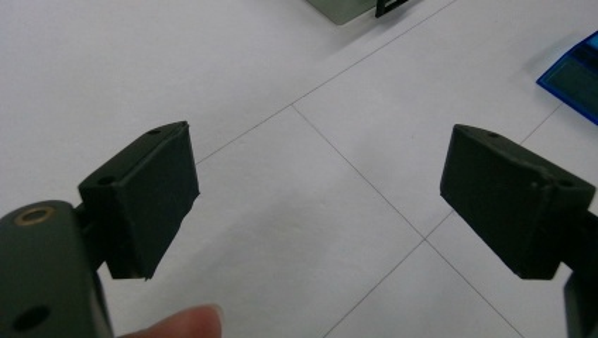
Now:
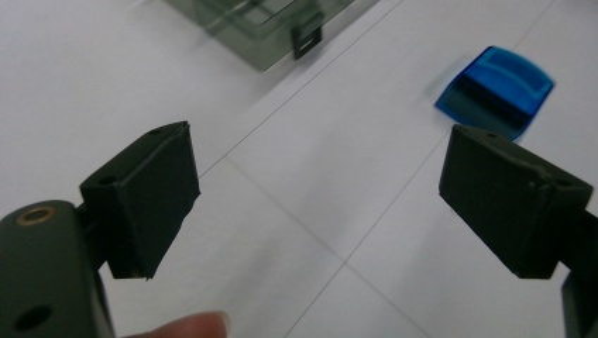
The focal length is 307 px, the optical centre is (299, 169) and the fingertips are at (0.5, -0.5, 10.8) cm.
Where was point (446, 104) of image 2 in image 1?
[551, 82]
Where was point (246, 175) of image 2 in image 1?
[313, 128]
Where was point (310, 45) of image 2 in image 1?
[396, 4]
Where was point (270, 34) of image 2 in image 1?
out of view
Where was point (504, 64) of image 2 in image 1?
out of view
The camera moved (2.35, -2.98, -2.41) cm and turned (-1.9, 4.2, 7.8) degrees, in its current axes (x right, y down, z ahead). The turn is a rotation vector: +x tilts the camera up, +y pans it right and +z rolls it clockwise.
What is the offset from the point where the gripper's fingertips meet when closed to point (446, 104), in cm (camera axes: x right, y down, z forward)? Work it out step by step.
In image 1: (551, 82)
Lens distortion: small
Without the rotation = (551, 82) rotated by (1.9, -4.2, -7.8) degrees = (504, 45)
Shift in y = 45 - 104 = -59 px
Pixels from centre = 45 - 169 = -124 px
Depth = (focal length · move down - pixels from centre · move ahead) / shift = (307 · (-2.98) - (-124) · (-2.41)) / (-59) = (-914.86 - 298.84) / (-59) = -1213.7 / (-59) = 20.6 cm
Right of the camera = (x - centre x) · depth / focal length = (446 - 299) · 20.6 / 307 = 9.9 cm
Down from the camera = (y - centre y) · depth / focal length = (104 - 169) · 20.6 / 307 = -4.4 cm
From the fingertips = (right, down, depth) - fingertips = (9.9, -4.4, 20.6) - (0.5, -0.5, 10.8) = (9.4, -3.9, 9.8) cm
Between the fingers? no
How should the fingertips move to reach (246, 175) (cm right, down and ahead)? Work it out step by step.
In image 1: (313, 128)
Lens distortion: small
Without the rotation = (313, 128) rotated by (1.9, -4.2, -7.8) degrees = (284, 118)
Shift in y = 118 - 175 = -57 px
Pixels from centre = 118 - 169 = -51 px
Depth = (focal length · move down - pixels from centre · move ahead) / shift = (307 · (-2.98) - (-51) · (-2.41)) / (-57) = (-914.86 - 122.91) / (-57) = -1037.77 / (-57) = 18.2 cm
Right of the camera = (x - centre x) · depth / focal length = (246 - 299) · 18.2 / 307 = -3.1 cm
Down from the camera = (y - centre y) · depth / focal length = (175 - 169) · 18.2 / 307 = 0.4 cm
From the fingertips = (right, down, depth) - fingertips = (-3.1, 0.4, 18.2) - (0.5, -0.5, 10.8) = (-3.6, 0.9, 7.4) cm
Between the fingers? no
